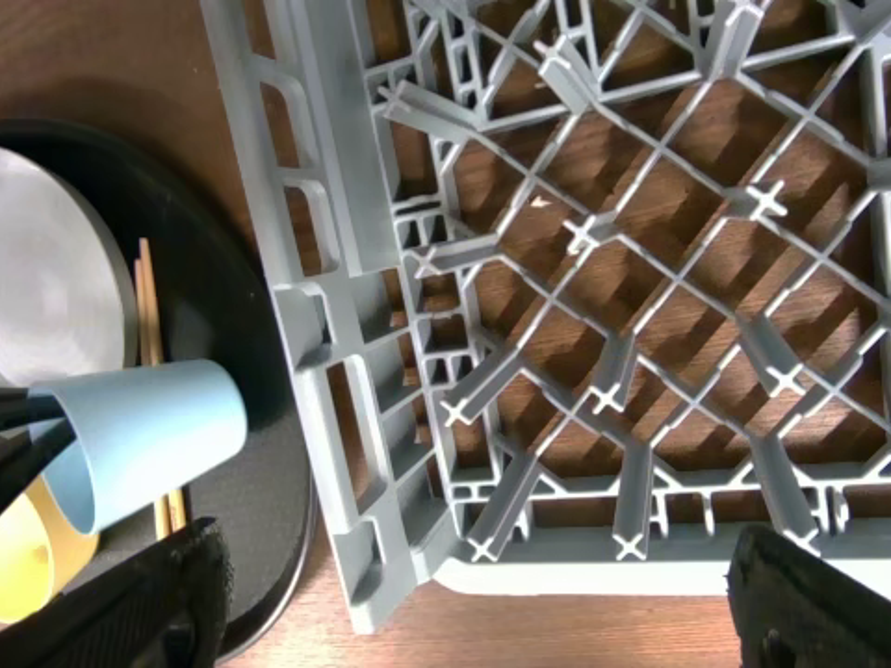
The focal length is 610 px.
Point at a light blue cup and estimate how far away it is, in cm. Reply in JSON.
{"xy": [154, 416], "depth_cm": 29.3}
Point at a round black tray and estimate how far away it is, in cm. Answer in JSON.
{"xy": [253, 492], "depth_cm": 36.6}
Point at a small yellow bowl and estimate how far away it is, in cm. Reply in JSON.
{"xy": [13, 566], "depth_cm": 41.9}
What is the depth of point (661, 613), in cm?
30.4
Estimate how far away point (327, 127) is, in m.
0.245
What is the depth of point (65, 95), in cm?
35.3
